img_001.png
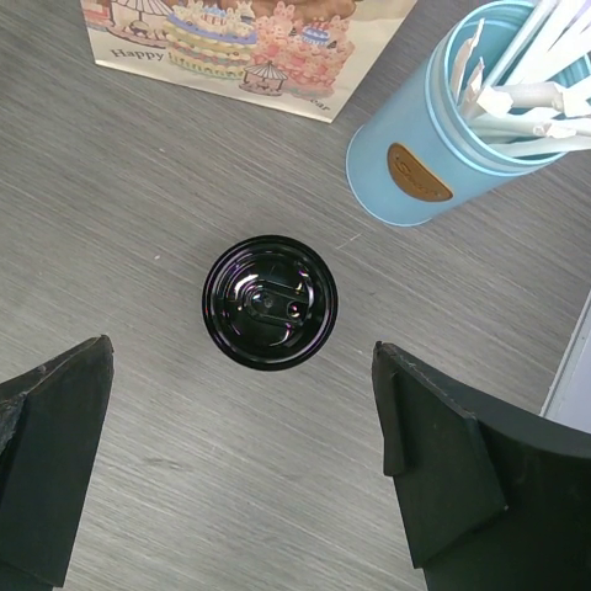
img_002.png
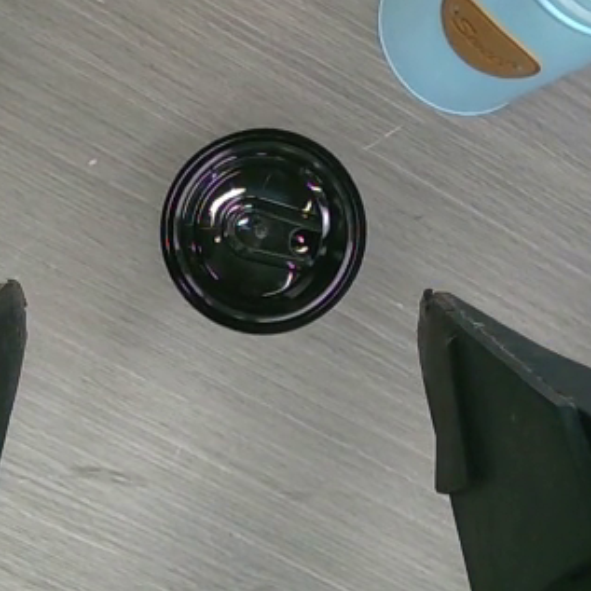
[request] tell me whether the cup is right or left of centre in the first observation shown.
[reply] right
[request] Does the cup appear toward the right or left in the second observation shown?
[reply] right
